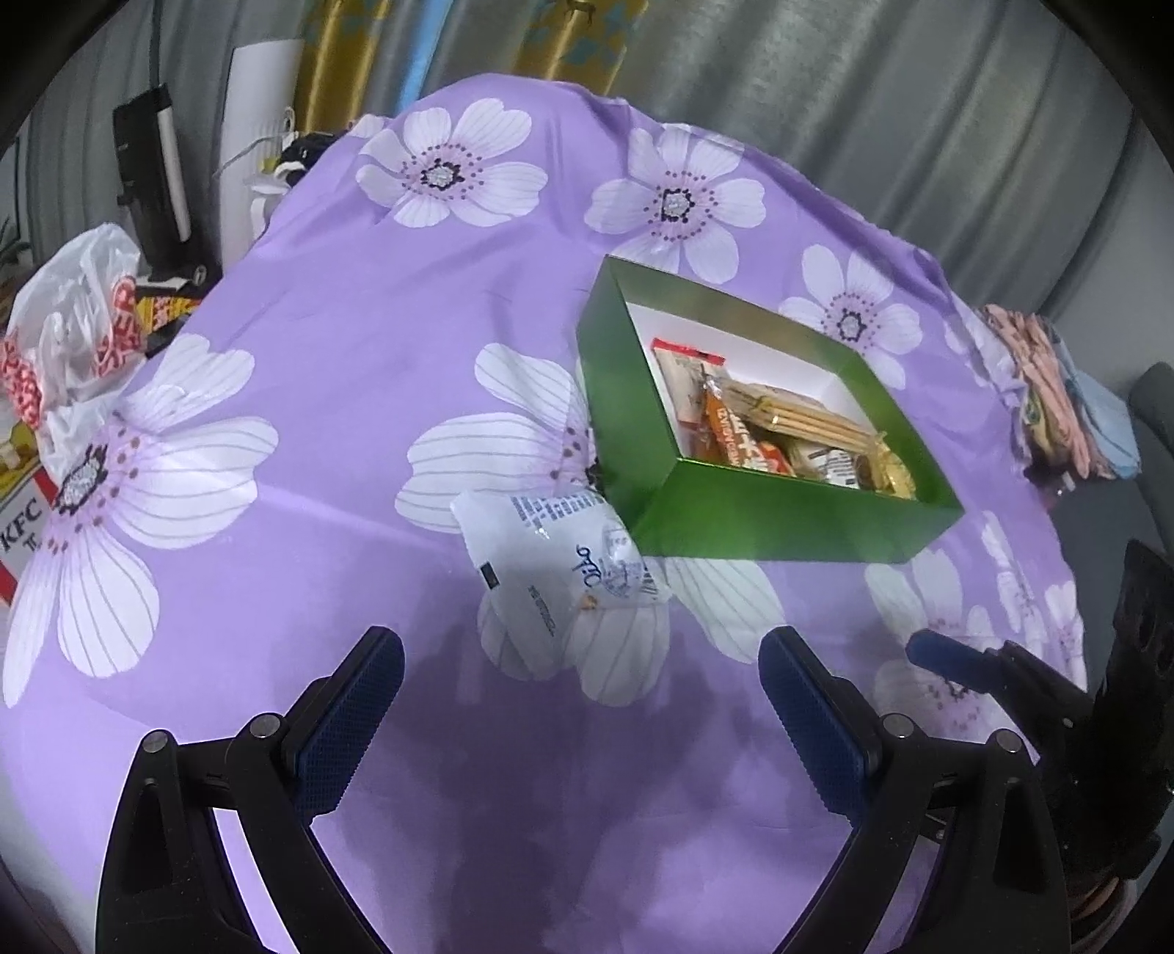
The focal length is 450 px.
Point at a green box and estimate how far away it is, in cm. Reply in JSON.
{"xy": [679, 505], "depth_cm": 19.1}
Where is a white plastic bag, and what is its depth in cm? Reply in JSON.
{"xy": [552, 561], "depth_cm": 16.0}
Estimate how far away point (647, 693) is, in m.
0.177
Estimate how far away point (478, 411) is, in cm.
24.3
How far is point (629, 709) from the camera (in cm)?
17.0
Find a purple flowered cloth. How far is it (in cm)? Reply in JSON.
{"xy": [385, 359], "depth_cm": 24.2}
